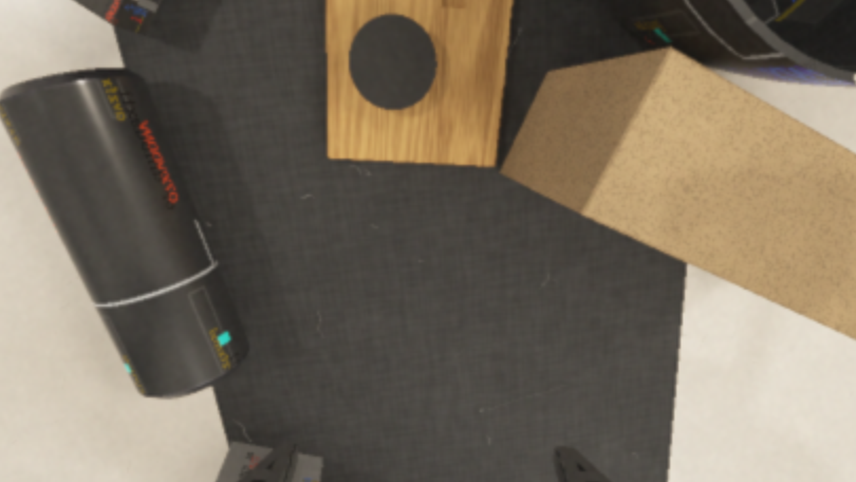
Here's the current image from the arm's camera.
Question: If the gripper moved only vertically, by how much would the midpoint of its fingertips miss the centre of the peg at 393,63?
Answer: About 107mm.

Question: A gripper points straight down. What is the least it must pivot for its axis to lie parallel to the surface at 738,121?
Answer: About 90 degrees.

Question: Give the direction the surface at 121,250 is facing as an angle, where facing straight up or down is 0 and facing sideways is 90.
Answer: About 10 degrees.

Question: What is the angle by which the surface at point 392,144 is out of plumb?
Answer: About 90 degrees.

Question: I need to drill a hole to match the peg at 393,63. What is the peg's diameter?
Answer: About 37mm.

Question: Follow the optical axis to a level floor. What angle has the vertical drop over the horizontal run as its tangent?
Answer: About 74 degrees.

